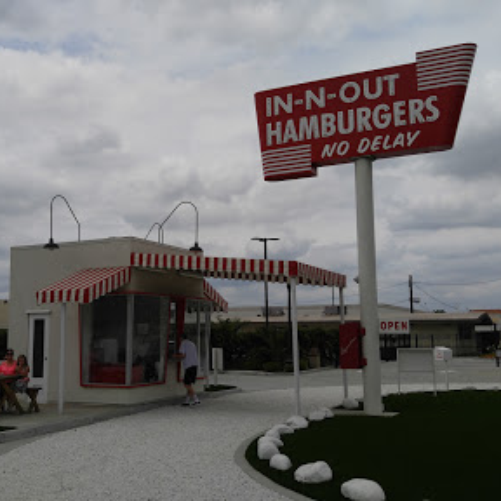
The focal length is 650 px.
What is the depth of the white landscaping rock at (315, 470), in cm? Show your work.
Edges: (293, 477), (331, 470)
Physical size ~ 39.1 cm
Apparent size = sqrt((331 - 293)**2 + (477 - 470)**2) = 39 px
Distance from the camera = focal length * physical size / apparent size = 650 * 39.1 / 39 = 651.7 cm
